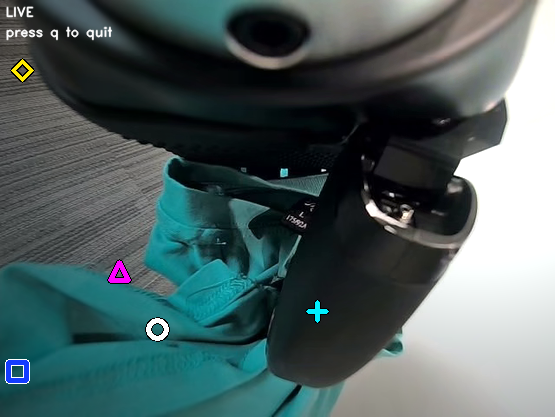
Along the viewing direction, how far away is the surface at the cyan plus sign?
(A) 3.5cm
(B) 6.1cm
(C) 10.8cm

B

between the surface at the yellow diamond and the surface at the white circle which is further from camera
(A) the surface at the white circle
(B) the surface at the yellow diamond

B

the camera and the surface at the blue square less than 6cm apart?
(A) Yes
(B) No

B

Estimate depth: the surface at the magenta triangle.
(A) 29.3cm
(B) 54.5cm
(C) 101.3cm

B

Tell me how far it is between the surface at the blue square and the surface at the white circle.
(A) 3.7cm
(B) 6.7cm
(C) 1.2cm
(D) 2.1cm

A

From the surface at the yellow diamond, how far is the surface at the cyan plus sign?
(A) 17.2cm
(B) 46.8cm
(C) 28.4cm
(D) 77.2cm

D

